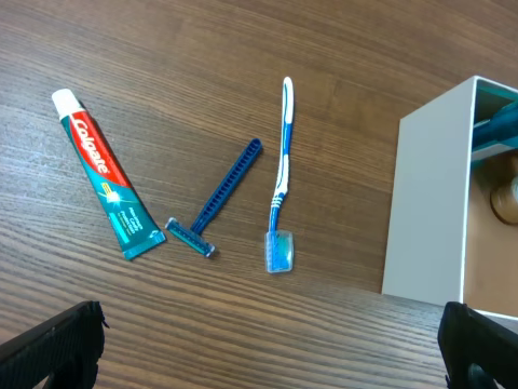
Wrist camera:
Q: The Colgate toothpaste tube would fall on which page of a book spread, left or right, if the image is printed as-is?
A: left
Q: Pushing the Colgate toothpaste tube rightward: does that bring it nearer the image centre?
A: yes
